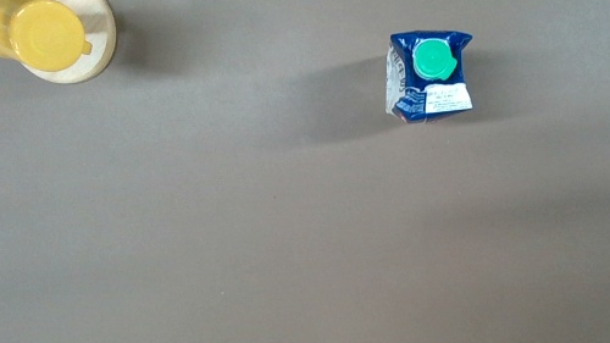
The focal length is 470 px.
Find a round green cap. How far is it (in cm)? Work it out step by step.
Position in the image: (434, 61)
Opposite edges: (414, 59), (455, 59)
Span in pixels = 455 - 414 = 41 px
Physical span: about 3.3 cm
Depth = focal length * physical span / span in pixels = 470 * 3.3 / 41 = 37.8 cm
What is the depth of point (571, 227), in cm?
61.7
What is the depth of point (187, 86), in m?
0.584
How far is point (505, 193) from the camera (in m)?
0.608
